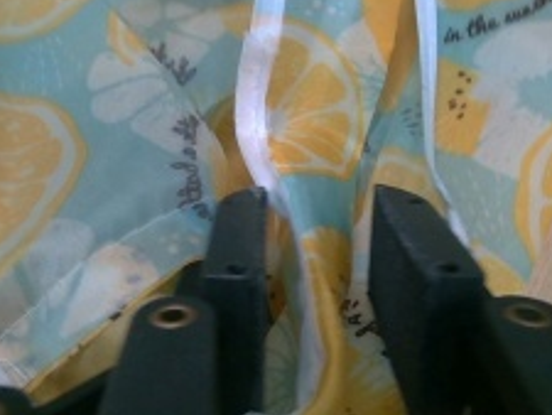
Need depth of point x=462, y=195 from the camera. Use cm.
The depth is 11.2 cm.
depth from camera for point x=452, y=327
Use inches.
Close to 2.9 in.
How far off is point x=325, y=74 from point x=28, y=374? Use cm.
My estimate is 7.8 cm.
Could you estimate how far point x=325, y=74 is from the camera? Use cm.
It's about 11.0 cm away.
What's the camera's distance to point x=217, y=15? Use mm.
Approximately 152 mm.
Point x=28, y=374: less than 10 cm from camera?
yes
